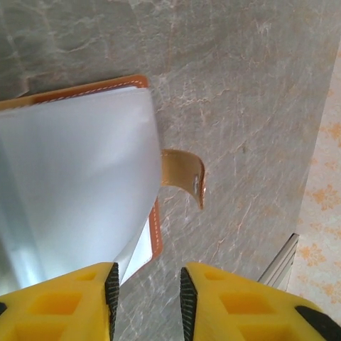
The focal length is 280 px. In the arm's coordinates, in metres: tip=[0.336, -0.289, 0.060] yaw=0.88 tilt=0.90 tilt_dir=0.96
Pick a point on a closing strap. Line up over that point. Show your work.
Closing strap: pixel (184, 171)
Going straight down, the gripper lands at: (80, 235)
Error right in the image ~ 0.061 m
Error up in the image ~ 0.011 m
Image right, in the arm's axes = (cos(yaw), sin(yaw)) = (cos(0.88), sin(0.88)) = (0.637, 0.771)
Image up, in the arm's axes = (-sin(yaw), cos(yaw)) = (-0.771, 0.637)
Move = error right * image right + error up * image up = 0.061 * (0.637, 0.771) + 0.011 * (-0.771, 0.637) = (0.030, 0.054) m
Goal = tip + move = (0.336, -0.289) + (0.030, 0.054) = (0.366, -0.235) m
Length of the move = sqrt(0.030**2 + 0.054**2) = 0.062 m
Lined up before moving (within 0.02 m)? 0.062 >= 0.02, so no
